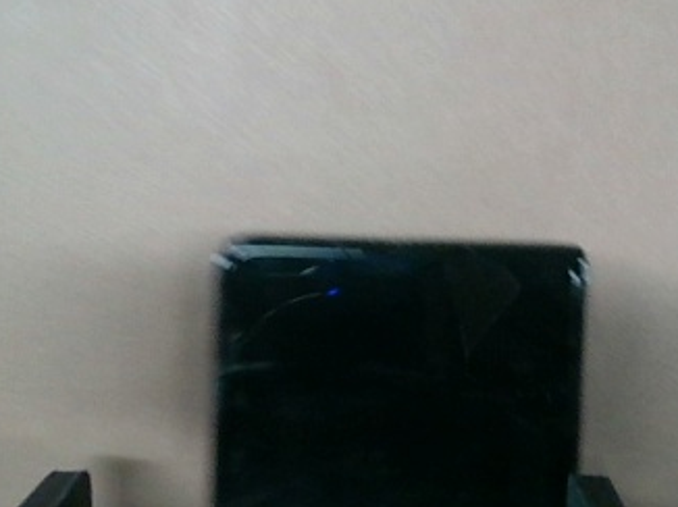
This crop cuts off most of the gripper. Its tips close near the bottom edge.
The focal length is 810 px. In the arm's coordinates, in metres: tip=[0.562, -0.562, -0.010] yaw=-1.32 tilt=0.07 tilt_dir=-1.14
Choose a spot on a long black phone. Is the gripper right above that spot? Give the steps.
Long black phone: pixel (398, 447)
Where the gripper would land: (332, 492)
Offset right in the image: about 0.013 m
Offset up in the image: about 0.014 m
Image right, in the arm's axes = (cos(yaw), sin(yaw)) = (cos(-1.32), sin(-1.32)) = (0.248, -0.969)
Image up, in the arm's axes = (-sin(yaw), cos(yaw)) = (0.969, 0.248)
Move = offset right * image right + offset up * image up = 0.013 * (0.248, -0.969) + 0.014 * (0.969, 0.248) = (0.017, -0.009) m
New position = tip + move = (0.562, -0.562) + (0.017, -0.009) = (0.579, -0.571) m
Distance to move = sqrt(0.017^2 + (-0.009)^2) = 0.019 m
Lined up (within 0.02 m)? 0.019 < 0.02, so yes
